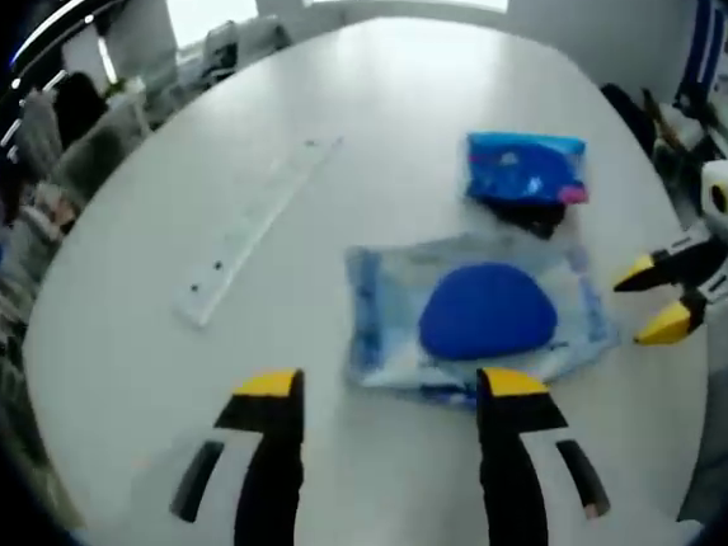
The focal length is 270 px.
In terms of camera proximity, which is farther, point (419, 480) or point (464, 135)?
point (464, 135)

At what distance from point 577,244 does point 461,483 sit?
0.788 ft

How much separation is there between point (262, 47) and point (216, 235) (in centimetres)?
188.3

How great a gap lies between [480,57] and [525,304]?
0.775 meters

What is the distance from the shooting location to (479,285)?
0.182 meters

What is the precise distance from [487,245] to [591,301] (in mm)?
103

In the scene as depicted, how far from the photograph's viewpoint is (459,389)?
15.4 cm

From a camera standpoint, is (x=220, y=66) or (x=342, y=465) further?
(x=220, y=66)

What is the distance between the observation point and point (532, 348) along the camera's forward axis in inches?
6.23

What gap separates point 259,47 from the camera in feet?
4.135

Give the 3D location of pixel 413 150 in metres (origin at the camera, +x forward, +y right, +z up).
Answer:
(0.297, 0.058, 0.147)

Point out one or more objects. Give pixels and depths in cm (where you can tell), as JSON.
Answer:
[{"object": "blue packet", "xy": [525, 168], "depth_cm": 20.9}, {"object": "clear pouch", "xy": [474, 312]}, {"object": "ruler", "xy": [254, 227], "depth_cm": 25.7}]

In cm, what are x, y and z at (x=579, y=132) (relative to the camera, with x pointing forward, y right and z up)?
(31.8, 38.4, 25.0)

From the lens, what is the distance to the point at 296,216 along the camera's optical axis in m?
0.258

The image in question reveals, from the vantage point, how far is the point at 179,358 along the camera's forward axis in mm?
192

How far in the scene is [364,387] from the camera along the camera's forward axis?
0.567 ft

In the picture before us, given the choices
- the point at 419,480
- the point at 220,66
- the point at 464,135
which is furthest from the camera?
the point at 220,66

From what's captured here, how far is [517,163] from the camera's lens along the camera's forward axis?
0.211 m
